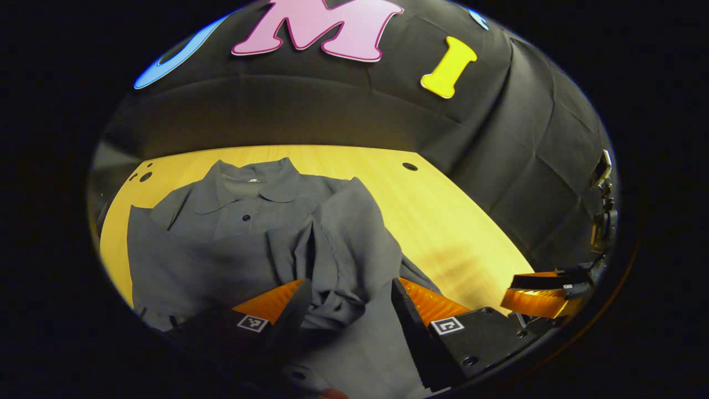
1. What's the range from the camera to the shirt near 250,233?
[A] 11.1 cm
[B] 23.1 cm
B
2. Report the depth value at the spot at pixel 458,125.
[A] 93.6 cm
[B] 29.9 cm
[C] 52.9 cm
C
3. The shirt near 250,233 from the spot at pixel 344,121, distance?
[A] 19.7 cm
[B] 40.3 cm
B
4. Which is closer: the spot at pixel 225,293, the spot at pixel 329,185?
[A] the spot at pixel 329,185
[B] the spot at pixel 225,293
B
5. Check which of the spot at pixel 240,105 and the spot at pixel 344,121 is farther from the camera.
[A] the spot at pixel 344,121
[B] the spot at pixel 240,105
A
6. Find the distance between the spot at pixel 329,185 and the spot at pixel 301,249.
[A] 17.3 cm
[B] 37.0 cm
A
